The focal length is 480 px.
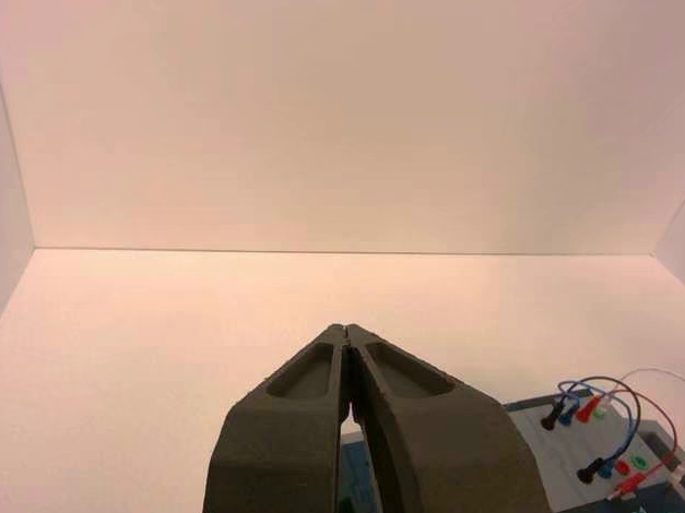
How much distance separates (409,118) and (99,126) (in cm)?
42.9

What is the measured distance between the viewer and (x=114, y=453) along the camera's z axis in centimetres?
47.4

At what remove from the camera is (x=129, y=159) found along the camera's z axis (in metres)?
0.652

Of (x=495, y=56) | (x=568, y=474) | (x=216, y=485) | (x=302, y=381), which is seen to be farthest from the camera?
(x=495, y=56)

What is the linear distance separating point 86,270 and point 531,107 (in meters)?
0.707

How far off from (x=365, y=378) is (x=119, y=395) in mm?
510

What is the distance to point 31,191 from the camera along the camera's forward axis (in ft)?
2.141

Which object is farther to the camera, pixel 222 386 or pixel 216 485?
pixel 222 386

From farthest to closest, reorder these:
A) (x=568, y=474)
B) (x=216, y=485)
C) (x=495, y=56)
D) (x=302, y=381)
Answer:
(x=495, y=56)
(x=568, y=474)
(x=302, y=381)
(x=216, y=485)

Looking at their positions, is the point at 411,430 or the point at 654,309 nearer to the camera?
the point at 411,430

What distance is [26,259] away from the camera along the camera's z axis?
2.186 ft

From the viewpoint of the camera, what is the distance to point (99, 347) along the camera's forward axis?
0.577 metres

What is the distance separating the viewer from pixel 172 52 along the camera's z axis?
579mm

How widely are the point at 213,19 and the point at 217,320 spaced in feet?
1.271

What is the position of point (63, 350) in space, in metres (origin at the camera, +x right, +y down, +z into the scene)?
(-0.345, 0.117, 0.563)

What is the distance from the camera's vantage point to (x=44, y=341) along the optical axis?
57.0 centimetres

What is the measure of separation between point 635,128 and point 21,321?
950 millimetres

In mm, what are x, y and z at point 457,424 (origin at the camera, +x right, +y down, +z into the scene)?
(19, 28, 79)

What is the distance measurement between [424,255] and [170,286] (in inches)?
17.08

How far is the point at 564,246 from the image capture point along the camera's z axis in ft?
3.018

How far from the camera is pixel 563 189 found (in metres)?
0.833

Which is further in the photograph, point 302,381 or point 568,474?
point 568,474

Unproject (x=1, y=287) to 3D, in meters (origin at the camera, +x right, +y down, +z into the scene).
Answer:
(-0.446, 0.041, 0.589)
